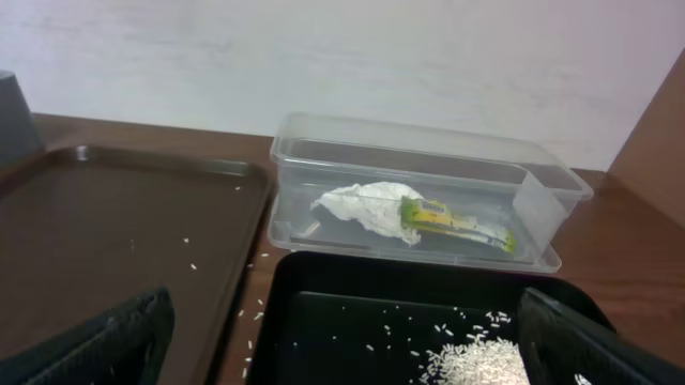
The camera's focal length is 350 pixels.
1. How much reach is still needed along the approach axis to get level with the rice at (477, 363)?
[A] 4.7 inches [B] 3.3 inches [C] 2.3 inches
A
2. How much should the hand move up or down, in its own frame, to line up with the rice at (477, 363)?
[A] 6.4 inches up [B] 6.4 inches down
B
3. How far left or right should I steer the arm to line up with the rice at (477, 363)?
[A] 4.2 inches right [B] 4.2 inches left
A
4. whats the distance gripper tips -> the black tray at (353, 310)
[A] 8.5 inches [B] 12.9 inches
A
5. Determine the axial distance between the fingertips and the brown tray at (118, 224).
[A] 5.9 inches [B] 9.5 inches
B
6. Need the left-right offset of the brown tray at (118, 224) wrt the fingertips.
[A] 9.2 inches left [B] 9.2 inches right
A
7. Does the tissue at (364, 201) lie left or right of the jaws?
[A] left [B] right
B
8. Depth reading at the tissue at (364, 201)?
[A] 6.9 inches [B] 15.3 inches [C] 22.8 inches [D] 10.3 inches
B
